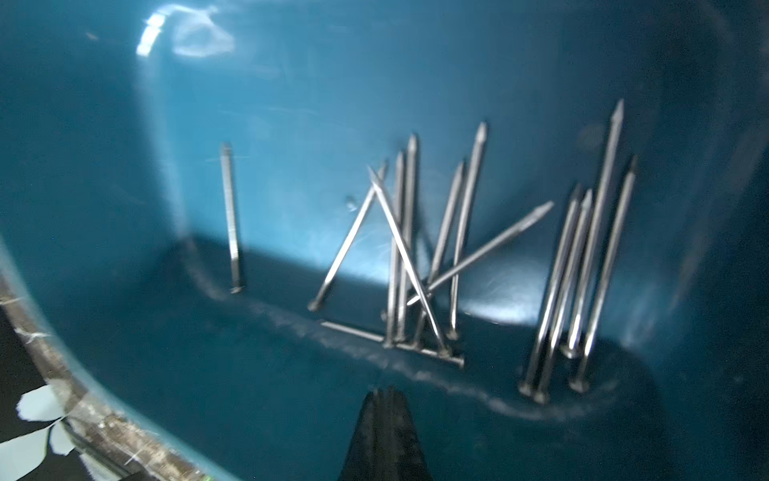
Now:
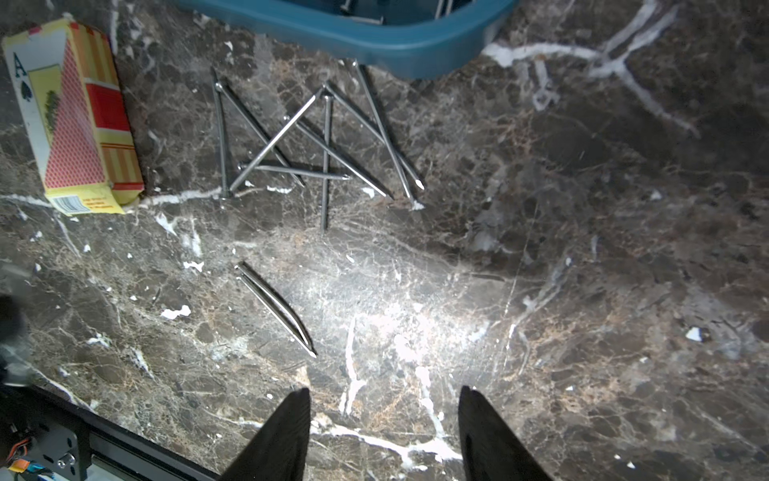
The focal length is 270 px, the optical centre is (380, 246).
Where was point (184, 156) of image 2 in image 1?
hidden
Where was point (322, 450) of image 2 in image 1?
out of view
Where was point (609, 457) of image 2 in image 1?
out of view
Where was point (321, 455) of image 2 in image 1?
out of view
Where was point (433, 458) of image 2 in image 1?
out of view
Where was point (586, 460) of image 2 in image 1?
out of view
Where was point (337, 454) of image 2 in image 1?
out of view
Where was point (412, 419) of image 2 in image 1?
out of view
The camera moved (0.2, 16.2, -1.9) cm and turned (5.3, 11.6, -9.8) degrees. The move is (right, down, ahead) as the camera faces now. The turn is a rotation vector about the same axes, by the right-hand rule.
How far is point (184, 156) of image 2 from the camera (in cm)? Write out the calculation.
Match in image 1: hidden, so can't triangulate
Depth by eye ≈ 18.1 cm
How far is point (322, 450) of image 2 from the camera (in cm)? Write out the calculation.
Match in image 1: out of view, so can't triangulate
Depth by eye ≈ 20.5 cm
